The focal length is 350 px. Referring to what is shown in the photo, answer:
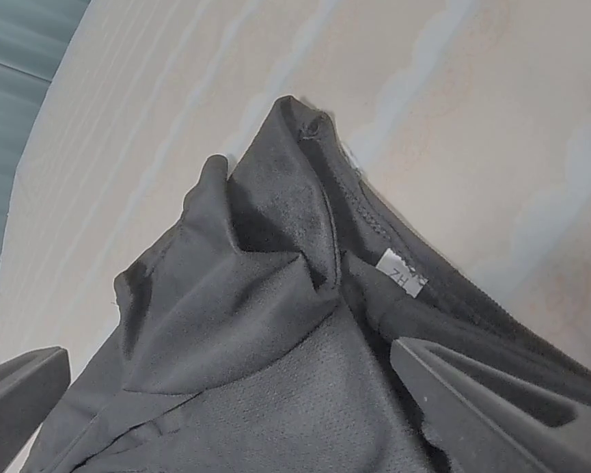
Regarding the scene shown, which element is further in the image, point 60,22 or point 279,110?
point 60,22

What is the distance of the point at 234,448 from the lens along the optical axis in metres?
0.159

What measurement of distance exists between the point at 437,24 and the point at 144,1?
0.462 meters

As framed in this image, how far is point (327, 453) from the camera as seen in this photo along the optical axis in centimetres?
12.8

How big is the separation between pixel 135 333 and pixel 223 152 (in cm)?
13.8

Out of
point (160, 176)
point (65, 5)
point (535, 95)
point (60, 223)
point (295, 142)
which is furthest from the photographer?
point (65, 5)

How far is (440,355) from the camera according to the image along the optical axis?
9.0cm

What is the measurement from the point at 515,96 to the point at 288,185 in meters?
0.097

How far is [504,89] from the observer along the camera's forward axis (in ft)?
0.374

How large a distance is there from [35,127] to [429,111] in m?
1.467

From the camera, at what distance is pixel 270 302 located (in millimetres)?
153

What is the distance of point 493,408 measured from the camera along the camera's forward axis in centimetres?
6.7

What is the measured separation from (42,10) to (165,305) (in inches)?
62.46

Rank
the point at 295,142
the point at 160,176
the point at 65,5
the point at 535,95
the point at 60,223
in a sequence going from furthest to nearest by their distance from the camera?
the point at 65,5
the point at 60,223
the point at 160,176
the point at 295,142
the point at 535,95

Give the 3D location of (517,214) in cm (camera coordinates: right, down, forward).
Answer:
(7.2, -0.5, 10.9)

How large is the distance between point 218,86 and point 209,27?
2.93 inches

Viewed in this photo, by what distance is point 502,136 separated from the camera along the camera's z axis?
114 mm

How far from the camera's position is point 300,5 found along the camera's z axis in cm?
18.8

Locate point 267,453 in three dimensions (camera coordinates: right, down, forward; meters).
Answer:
(-0.009, 0.094, 0.146)

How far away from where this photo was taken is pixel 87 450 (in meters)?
0.255

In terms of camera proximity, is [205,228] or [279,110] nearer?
[279,110]

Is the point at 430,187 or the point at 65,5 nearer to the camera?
the point at 430,187

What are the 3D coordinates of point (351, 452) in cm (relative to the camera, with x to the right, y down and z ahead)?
(2.2, 7.7, 12.2)
